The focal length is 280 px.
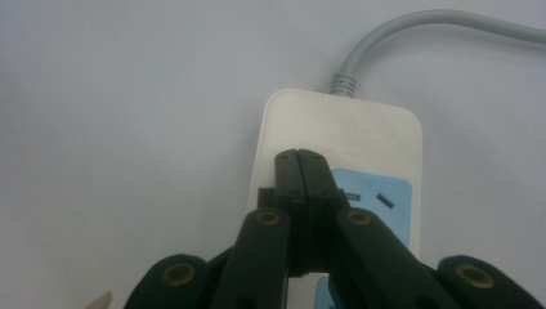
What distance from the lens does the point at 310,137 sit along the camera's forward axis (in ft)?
0.403

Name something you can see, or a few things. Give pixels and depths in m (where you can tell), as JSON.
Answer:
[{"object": "cord", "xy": [395, 25]}, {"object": "strip", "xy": [341, 121], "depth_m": 0.125}]

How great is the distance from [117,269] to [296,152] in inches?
3.96

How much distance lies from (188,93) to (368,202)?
0.355 feet

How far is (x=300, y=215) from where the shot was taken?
78 millimetres

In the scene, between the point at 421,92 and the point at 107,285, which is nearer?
the point at 107,285

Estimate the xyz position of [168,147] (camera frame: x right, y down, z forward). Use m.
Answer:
(-0.055, -0.004, 0.146)

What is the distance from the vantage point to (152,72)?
155 mm

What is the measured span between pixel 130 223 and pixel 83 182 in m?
0.033

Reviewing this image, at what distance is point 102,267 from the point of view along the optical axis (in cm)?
13.1

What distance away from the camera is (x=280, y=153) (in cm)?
12.2

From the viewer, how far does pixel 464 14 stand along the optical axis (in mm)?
166

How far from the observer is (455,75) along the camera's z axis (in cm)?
16.7

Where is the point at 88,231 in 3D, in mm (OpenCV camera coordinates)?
(-89, 37, 134)

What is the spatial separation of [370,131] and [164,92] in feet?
0.359

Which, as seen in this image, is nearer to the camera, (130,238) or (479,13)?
(130,238)

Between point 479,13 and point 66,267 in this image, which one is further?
point 479,13

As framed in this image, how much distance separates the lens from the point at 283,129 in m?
0.124
